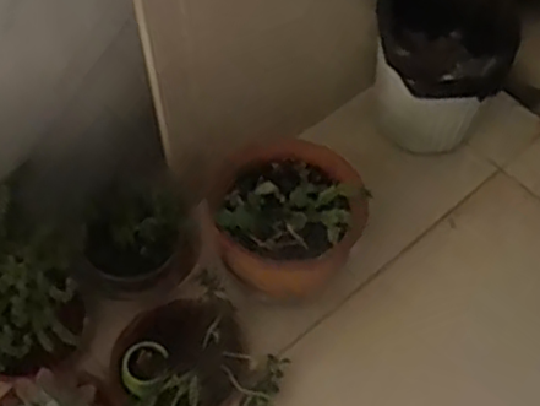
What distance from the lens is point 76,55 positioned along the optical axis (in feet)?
3.978

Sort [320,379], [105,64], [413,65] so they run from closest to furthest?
1. [105,64]
2. [320,379]
3. [413,65]

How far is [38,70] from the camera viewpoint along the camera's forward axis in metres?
1.182

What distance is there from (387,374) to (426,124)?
0.473 meters

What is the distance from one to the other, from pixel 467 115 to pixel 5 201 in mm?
852

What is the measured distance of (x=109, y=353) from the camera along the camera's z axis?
1.351 metres

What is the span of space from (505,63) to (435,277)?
391mm

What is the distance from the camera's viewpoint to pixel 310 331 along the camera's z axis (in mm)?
1397

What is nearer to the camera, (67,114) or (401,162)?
(67,114)

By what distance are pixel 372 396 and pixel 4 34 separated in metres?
0.828

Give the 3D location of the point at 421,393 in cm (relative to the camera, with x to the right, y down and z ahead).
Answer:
(26.5, 33.1, 141.6)

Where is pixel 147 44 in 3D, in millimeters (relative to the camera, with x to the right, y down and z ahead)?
(-183, -236, 1232)

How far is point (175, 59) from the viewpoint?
1282 mm

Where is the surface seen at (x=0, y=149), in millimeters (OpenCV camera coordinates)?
(-394, -79, 1210)

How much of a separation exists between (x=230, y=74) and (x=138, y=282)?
386mm

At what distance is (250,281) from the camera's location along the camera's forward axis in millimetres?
1322

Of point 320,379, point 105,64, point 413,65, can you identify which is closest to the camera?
point 105,64

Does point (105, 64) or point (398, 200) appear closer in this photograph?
point (105, 64)

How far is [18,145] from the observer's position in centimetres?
123.2

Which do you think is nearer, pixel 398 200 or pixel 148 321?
pixel 148 321

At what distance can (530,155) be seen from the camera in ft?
5.200

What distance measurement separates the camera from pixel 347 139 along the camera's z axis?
1596 mm

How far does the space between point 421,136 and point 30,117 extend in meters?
0.727
